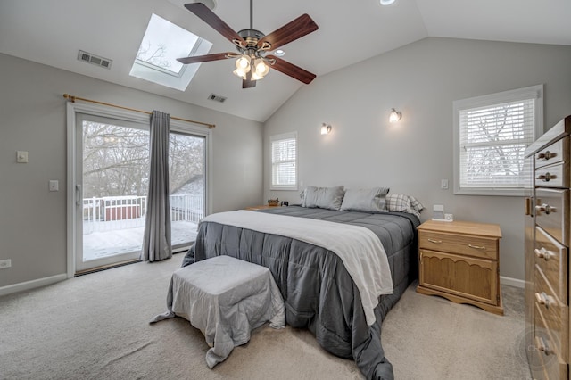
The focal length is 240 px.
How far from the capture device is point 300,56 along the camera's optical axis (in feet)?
12.4

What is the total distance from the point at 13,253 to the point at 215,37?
3461 millimetres

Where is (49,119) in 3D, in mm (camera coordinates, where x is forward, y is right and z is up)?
(2830, -2796, 840)

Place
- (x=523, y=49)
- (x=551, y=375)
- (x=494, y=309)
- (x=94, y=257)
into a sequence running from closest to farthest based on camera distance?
(x=551, y=375) → (x=494, y=309) → (x=523, y=49) → (x=94, y=257)

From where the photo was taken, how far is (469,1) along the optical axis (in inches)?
86.4

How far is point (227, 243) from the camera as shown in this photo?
8.29 feet

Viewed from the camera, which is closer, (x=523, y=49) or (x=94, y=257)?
(x=523, y=49)

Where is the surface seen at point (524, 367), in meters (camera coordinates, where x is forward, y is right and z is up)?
(1.53, 1.53, -1.14)

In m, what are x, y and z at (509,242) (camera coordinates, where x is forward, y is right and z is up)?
(2.69, 2.53, -0.59)

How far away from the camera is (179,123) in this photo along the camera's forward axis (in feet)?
13.1

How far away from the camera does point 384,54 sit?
11.8ft

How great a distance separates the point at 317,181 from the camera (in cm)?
442

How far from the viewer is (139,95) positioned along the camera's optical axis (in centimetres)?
356

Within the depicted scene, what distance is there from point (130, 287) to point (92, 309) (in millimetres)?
471

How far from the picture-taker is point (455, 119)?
2.98 meters

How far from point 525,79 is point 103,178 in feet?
17.5

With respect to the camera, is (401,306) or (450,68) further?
(450,68)

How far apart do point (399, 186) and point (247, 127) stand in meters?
3.21

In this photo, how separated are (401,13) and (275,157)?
125 inches

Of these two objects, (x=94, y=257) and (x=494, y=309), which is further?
(x=94, y=257)

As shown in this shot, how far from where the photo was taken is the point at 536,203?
1259 mm

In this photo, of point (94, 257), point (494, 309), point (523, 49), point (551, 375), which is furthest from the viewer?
point (94, 257)

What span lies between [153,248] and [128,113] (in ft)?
6.55
